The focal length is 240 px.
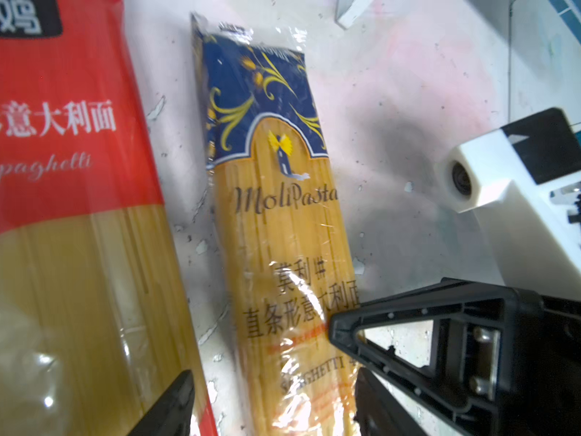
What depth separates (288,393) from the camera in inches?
4.53

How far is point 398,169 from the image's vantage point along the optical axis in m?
0.232

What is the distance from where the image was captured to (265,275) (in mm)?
119

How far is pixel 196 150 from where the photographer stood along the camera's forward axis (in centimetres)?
14.5

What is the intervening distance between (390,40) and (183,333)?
28.5 centimetres

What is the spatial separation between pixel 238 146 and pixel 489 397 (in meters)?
0.147

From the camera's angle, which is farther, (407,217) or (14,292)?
(407,217)

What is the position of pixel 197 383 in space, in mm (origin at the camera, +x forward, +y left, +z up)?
(101, 41, -69)

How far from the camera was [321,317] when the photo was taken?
13.0cm

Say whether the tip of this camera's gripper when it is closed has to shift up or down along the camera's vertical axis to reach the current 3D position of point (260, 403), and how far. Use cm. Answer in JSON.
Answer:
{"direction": "down", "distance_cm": 2.5}

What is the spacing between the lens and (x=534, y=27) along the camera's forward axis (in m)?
0.420

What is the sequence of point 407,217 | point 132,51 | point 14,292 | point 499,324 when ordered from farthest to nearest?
point 407,217 > point 132,51 > point 499,324 > point 14,292

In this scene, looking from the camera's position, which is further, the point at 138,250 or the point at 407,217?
the point at 407,217

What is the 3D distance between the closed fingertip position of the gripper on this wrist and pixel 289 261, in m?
0.052

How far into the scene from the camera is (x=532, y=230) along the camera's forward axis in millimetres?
120

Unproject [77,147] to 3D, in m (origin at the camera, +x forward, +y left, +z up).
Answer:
(0.092, 0.083, 0.026)

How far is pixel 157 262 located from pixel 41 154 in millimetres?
55

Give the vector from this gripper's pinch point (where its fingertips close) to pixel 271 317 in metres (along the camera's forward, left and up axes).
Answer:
(0.027, 0.002, 0.012)

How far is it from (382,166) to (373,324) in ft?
0.462

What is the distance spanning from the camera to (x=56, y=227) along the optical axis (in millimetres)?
85

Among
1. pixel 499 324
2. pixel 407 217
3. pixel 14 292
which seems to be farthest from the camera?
pixel 407 217

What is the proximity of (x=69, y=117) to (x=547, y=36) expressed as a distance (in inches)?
25.31

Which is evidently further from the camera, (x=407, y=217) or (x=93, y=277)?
(x=407, y=217)

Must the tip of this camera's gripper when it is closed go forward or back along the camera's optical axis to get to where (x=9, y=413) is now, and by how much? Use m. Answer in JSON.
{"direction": "back", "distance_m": 0.018}

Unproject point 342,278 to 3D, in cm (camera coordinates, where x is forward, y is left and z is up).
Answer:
(14.4, -3.0, -3.4)

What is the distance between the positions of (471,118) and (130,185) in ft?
1.163

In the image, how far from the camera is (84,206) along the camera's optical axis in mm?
90
